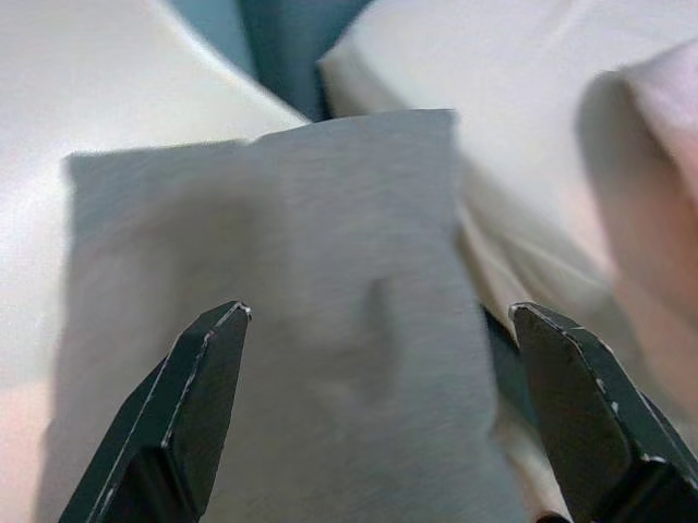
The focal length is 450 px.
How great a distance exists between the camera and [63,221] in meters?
0.268

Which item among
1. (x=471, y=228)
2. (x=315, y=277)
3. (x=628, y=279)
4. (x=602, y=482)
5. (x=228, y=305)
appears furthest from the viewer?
(x=471, y=228)

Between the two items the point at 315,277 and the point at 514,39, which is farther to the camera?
the point at 514,39

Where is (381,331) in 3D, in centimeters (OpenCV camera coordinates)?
(1.4, 3.6, 22.3)

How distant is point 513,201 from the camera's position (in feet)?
1.211

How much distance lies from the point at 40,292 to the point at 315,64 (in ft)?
1.250

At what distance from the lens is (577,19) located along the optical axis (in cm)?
44.3

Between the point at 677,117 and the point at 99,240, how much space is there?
1.325 ft

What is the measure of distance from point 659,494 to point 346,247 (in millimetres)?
186

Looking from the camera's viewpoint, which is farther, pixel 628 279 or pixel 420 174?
pixel 628 279

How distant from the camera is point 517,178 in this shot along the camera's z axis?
1.238ft

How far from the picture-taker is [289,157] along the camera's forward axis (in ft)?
0.864

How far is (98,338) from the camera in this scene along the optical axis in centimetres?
23.6

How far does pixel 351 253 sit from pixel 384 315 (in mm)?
38

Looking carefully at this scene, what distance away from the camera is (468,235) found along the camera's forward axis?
432 mm

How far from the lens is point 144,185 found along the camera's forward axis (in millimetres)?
266

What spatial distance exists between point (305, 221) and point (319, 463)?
0.401 ft

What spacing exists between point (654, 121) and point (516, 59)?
0.149 m

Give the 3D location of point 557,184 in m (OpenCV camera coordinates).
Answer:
(0.174, -0.065, 0.376)

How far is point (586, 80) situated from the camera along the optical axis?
0.417m

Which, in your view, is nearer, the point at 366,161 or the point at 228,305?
the point at 228,305

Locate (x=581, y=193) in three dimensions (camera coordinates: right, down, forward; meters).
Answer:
(0.193, -0.057, 0.373)

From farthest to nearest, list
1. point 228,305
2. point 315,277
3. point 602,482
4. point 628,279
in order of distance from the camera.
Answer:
point 628,279
point 315,277
point 228,305
point 602,482
